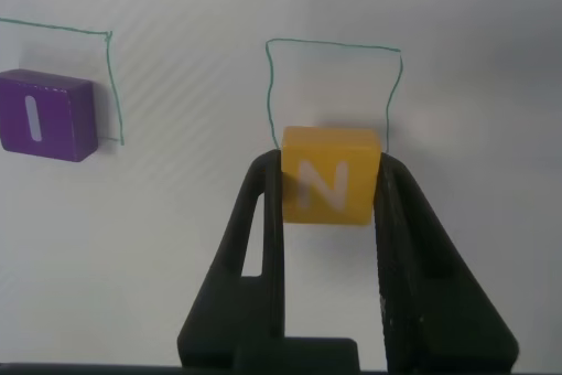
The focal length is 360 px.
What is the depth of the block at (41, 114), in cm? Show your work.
True size ≈ 3.1 cm
Edges: (35, 155), (49, 73)
Size in the image = √((49 - 35)² + (155 - 73)²) = 83 px
Distance from the camera = focal length · true size / size in the image = 360 · 3.1 / 83 = 13.4 cm
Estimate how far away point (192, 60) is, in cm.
13.4
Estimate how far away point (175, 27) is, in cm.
12.9
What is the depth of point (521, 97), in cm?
13.6
